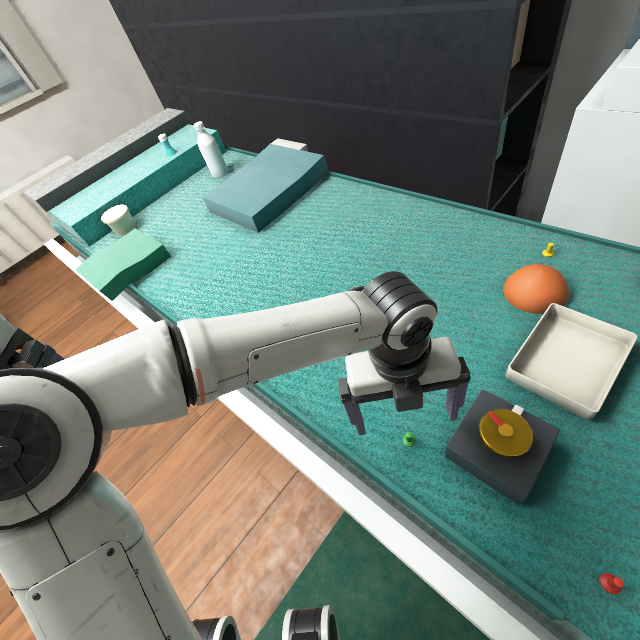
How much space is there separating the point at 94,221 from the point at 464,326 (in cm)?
124.2

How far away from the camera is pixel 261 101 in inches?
73.44

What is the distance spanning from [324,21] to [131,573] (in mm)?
1697

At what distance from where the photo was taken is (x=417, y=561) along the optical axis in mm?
570

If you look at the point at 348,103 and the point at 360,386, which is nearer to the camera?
the point at 360,386

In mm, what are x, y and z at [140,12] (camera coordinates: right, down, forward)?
(-991, -1697, 2002)

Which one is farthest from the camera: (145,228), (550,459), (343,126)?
(343,126)

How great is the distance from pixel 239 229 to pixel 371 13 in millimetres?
863

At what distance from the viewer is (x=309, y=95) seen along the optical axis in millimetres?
1634

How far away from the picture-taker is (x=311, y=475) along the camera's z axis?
686 millimetres

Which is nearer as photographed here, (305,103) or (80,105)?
(305,103)

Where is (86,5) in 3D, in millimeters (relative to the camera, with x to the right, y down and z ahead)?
(-1755, -2364, 2726)

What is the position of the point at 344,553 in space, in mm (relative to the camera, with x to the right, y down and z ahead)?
(85, 813, 1262)

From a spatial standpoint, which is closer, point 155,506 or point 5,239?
point 155,506

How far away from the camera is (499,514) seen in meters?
0.53

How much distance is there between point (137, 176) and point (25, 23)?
7.835 feet

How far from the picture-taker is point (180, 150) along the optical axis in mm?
1403

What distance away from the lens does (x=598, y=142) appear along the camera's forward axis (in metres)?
1.02

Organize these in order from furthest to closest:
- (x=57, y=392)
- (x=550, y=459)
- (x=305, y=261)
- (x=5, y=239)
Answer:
(x=5, y=239) > (x=305, y=261) > (x=550, y=459) > (x=57, y=392)

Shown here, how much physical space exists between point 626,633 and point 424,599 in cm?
86.8

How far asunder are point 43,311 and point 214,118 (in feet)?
5.89

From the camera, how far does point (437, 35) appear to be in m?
1.14

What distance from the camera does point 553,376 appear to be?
640 millimetres
